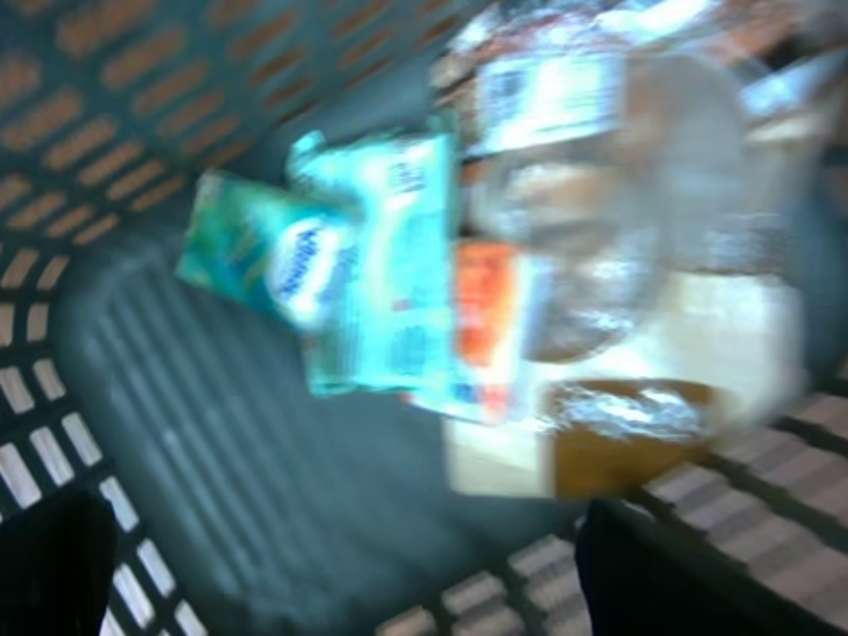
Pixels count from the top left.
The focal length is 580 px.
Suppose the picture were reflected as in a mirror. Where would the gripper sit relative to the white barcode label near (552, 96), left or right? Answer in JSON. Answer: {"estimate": "right"}
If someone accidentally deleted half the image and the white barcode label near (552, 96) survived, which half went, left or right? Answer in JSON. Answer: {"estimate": "left"}
